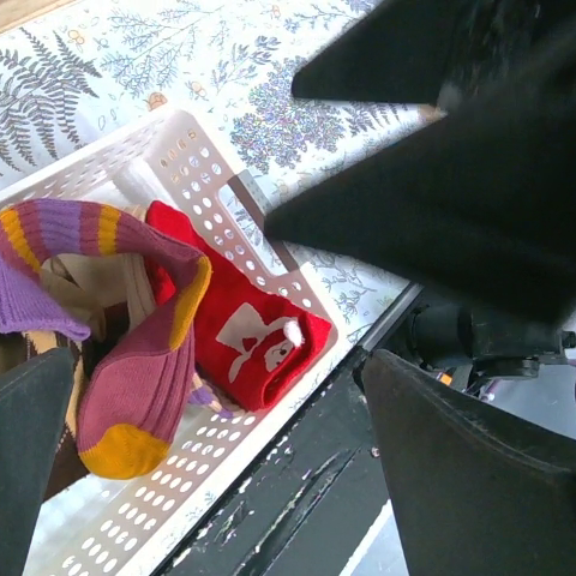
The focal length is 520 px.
Sharing only one half of the picture, right or left, which half would mostly show the white basket at (113, 525)?
left

Suppose the picture is shown in a mirror. Does the white basket at (113, 525) then appear on the left?
no

